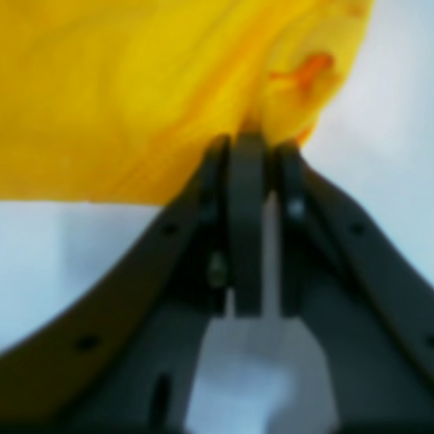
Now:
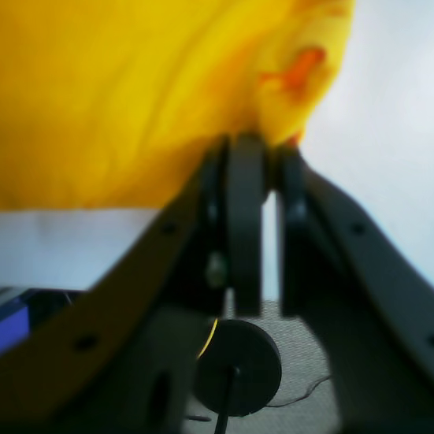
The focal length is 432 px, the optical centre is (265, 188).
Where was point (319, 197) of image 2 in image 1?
on the gripper
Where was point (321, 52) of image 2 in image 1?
moved
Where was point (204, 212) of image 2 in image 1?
on the gripper
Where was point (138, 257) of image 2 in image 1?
on the gripper
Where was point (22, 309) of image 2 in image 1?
out of view
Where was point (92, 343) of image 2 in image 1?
on the gripper
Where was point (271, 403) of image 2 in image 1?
out of view
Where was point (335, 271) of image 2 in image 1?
on the gripper
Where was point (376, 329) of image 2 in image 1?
on the gripper
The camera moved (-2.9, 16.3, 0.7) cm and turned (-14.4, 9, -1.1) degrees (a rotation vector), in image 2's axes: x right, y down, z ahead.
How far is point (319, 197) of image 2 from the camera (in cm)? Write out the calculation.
In image 1: it moves with the camera, so can't triangulate
Depth ≈ 9.3 cm
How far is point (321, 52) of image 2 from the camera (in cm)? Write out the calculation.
In image 1: it moved, so can't triangulate
Depth ≈ 12.0 cm
